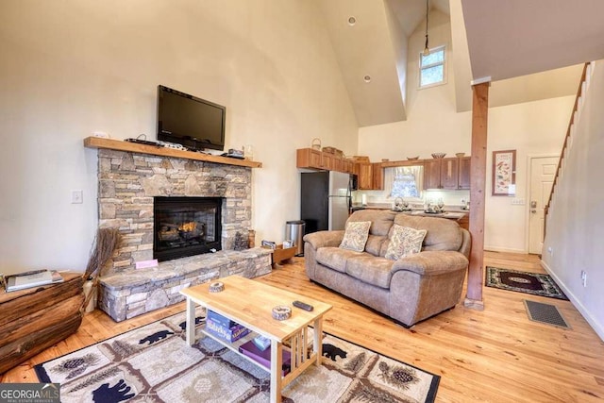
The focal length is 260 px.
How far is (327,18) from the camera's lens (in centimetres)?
578

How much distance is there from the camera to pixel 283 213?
4.99 meters

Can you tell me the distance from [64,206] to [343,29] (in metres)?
5.97

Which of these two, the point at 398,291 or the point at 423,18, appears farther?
the point at 423,18

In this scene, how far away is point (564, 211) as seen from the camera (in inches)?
134

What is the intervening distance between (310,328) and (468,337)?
1356mm

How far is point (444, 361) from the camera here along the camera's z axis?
6.27ft

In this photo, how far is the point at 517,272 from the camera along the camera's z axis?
4145 millimetres

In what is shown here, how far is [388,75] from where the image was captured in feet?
19.9

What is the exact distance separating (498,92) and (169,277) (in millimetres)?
6734

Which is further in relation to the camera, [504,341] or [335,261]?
[335,261]

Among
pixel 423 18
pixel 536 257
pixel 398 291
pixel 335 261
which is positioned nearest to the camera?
pixel 398 291

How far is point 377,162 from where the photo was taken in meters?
7.02

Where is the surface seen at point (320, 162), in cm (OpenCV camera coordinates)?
(38, -80, 544)

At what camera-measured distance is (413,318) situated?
2328 mm

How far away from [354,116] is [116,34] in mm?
5772

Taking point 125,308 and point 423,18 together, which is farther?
point 423,18

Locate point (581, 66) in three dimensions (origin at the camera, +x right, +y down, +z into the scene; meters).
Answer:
(4.92, -2.37, 4.60)

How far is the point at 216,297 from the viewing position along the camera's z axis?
191 cm

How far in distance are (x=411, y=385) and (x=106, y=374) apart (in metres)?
1.96

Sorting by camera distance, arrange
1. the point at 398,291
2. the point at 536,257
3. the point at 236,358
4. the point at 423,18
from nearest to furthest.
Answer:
the point at 236,358, the point at 398,291, the point at 536,257, the point at 423,18

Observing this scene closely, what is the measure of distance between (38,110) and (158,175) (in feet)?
3.63

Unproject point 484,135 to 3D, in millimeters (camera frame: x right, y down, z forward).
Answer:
(2020, -731, 2893)
